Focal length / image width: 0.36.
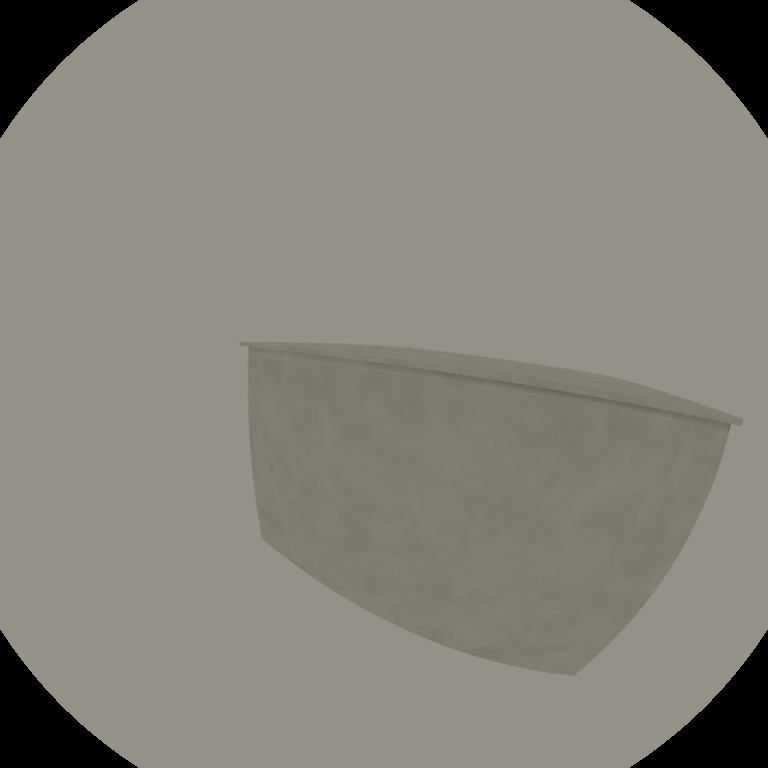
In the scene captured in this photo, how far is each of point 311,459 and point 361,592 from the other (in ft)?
4.856

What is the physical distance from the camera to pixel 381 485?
6.282 ft

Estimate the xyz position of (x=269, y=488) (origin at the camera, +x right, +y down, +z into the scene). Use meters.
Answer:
(-1.280, 1.168, 2.737)

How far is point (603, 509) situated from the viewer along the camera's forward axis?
3.665ft

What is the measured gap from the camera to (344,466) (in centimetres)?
208.5

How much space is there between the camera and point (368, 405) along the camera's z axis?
190.6cm

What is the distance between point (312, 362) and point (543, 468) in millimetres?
1819

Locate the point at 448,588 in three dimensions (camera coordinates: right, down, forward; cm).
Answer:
(50.2, 159.2, 168.5)

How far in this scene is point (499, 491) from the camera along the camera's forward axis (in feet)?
4.808

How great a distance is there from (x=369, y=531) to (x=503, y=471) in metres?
1.220

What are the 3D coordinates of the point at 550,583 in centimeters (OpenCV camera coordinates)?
(113.1, 135.5, 127.3)

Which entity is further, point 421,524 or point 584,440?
point 421,524

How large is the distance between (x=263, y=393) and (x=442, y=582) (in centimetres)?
236.8

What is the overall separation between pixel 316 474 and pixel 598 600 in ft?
8.288

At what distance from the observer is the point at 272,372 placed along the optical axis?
2465mm

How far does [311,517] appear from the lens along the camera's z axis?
2.399 meters

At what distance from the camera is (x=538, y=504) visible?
1338 mm

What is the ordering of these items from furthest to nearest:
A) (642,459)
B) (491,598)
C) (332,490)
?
1. (332,490)
2. (491,598)
3. (642,459)

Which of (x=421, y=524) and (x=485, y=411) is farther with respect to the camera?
(x=421, y=524)

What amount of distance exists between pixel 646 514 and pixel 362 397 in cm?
207.2

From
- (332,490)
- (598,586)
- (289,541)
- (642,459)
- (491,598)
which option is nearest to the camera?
(642,459)

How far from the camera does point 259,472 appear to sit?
2.808 metres

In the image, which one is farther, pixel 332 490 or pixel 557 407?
pixel 332 490
